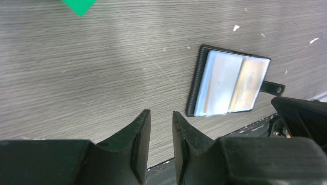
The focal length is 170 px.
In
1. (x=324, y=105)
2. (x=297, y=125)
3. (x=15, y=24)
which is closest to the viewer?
(x=15, y=24)

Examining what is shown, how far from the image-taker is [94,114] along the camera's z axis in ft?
0.614

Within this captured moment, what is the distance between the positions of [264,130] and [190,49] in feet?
0.965

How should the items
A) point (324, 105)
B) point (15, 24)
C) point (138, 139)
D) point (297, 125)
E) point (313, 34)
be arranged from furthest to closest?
point (313, 34), point (297, 125), point (324, 105), point (15, 24), point (138, 139)

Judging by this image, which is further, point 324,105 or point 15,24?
point 324,105

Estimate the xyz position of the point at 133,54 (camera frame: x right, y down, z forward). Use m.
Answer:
(-0.033, -0.043, 0.183)

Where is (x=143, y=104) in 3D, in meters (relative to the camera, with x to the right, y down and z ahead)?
(-0.025, 0.013, 0.211)

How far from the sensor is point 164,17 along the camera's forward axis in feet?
0.603

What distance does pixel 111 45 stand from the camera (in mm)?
169

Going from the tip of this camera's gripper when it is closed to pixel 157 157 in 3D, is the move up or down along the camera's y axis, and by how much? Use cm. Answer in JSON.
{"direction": "down", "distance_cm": 8.1}

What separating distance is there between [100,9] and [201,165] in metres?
0.161

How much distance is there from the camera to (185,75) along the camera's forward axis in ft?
0.737

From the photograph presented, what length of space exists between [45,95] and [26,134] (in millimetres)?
45

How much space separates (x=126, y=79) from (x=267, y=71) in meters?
0.263

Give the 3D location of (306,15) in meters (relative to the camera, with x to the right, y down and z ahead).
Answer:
(0.261, -0.142, 0.300)

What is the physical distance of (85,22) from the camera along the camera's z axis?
153mm

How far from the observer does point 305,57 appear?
0.350 m

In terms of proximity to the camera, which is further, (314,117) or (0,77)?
(314,117)

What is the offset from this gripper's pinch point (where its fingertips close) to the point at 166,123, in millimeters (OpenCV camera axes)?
(7, 26, 91)

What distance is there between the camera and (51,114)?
166 mm

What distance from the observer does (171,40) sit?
19.8 cm

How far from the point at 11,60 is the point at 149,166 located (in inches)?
8.30

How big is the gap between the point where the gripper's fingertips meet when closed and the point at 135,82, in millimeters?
63

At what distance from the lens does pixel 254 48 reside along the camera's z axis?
0.268 metres

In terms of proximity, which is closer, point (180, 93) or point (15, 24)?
point (15, 24)

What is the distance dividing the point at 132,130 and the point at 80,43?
11.1 cm

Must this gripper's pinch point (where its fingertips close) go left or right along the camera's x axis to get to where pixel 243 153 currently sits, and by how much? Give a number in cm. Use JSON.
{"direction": "right", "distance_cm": 1.8}
